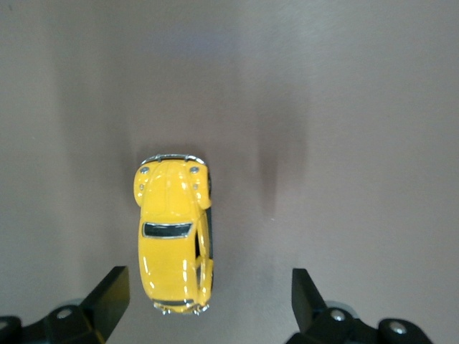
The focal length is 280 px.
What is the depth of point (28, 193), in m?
0.19
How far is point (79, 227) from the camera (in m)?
0.19
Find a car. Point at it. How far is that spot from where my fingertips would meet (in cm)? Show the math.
Where the fingertips would meet: pixel (213, 274), depth ≈ 16.4 cm
Car: pixel (173, 184), depth ≈ 16.0 cm
Forward = object depth - fingertip depth = 16.0 - 16.4 = -0.4 cm
Right of the fingertips ≈ -2.3 cm
Down from the fingertips ≈ -5.3 cm
Total distance = sqrt(forward^2 + right^2 + down^2) = sqrt((-0.4)^2 + (-2.3)^2 + (-5.3)^2) = 5.8 cm
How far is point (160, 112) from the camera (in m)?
0.17
